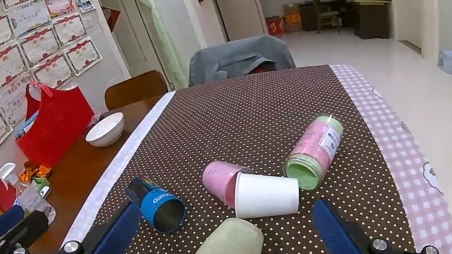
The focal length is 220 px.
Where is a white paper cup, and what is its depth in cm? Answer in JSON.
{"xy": [260, 196], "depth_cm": 28.3}
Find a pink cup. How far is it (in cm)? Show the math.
Pixel: (220, 174)
Endpoints: (215, 195), (231, 164)
Size in the image = √((231 - 215)² + (195 - 164)²) = 35 px
True size ≈ 5.5 cm
Distance = focal length × true size / size in the image = 220 × 5.5 / 35 = 34.6 cm
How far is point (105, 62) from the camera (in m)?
1.320
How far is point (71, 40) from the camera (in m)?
0.993
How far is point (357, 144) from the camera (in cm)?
36.3
